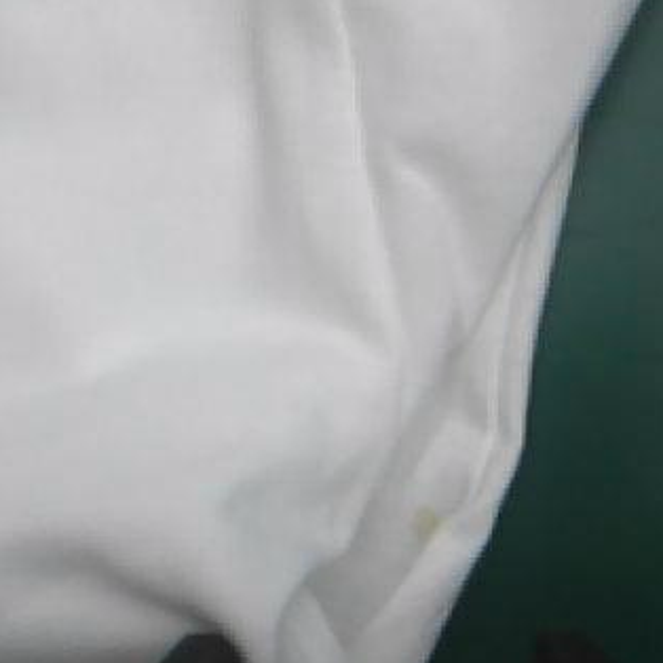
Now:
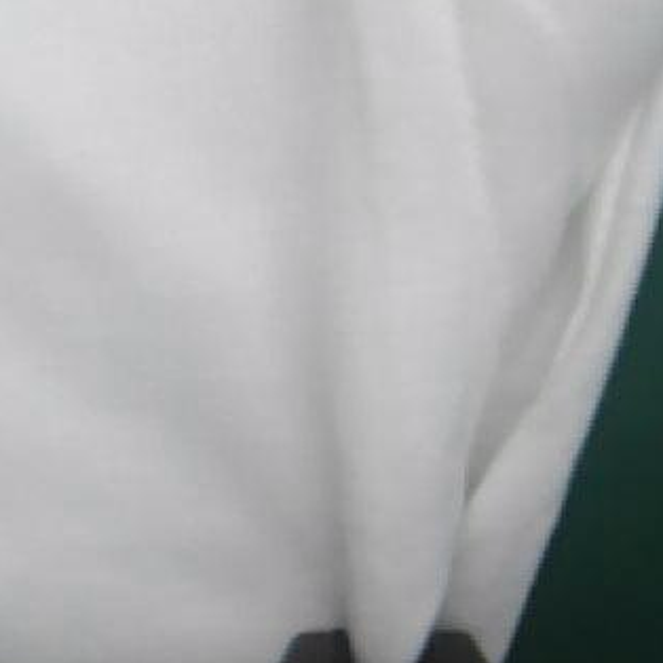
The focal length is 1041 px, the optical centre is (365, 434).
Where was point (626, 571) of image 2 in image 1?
[508, 647]
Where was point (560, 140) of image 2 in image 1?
[452, 300]
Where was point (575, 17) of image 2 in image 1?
[462, 211]
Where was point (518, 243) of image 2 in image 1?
[420, 377]
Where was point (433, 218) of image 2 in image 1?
[354, 356]
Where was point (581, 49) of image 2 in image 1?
[467, 234]
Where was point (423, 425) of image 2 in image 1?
[343, 520]
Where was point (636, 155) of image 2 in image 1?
[510, 313]
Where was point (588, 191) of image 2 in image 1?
[474, 339]
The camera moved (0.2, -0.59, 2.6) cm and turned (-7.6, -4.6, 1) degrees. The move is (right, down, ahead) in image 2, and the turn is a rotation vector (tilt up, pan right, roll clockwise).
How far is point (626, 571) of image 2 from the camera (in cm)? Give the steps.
Same point in image 1: (508, 647)
Lens distortion: small
With the camera's turn undone = (508, 647) rotated by (7.6, 4.6, -1) degrees = (594, 505)
Parallax in y = 505 - 571 = -66 px
Pixels from centre = 505 - 434 = 71 px
Depth = (focal length · move down - pixels from centre · move ahead) / parallax = (1041 · (-0.59) - 71 · 2.6) / (-66) = (-614.19 - 184.6) / (-66) = -798.79 / (-66) = 12.1 cm
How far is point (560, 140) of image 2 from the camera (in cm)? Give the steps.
Same point in image 1: (452, 300)
Lens distortion: small
With the camera's turn undone = (452, 300) rotated by (7.6, 4.6, -1) degrees = (537, 152)
Parallax in x = 537 - 560 = -23 px
Pixels from centre = 537 - 365 = 172 px
Depth = (focal length · move right - pixels from centre · move ahead) / parallax = (1041 · 0.2 - 172 · 2.6) / (-23) = (208.2 - 447.2) / (-23) = -239 / (-23) = 10.4 cm
